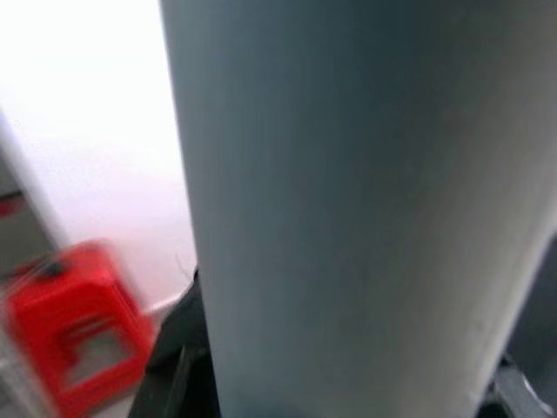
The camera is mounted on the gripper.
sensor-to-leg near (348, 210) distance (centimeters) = 4.8
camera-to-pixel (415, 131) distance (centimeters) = 4.4
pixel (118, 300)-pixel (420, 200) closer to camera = pixel (420, 200)
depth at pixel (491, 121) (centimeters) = 4.4
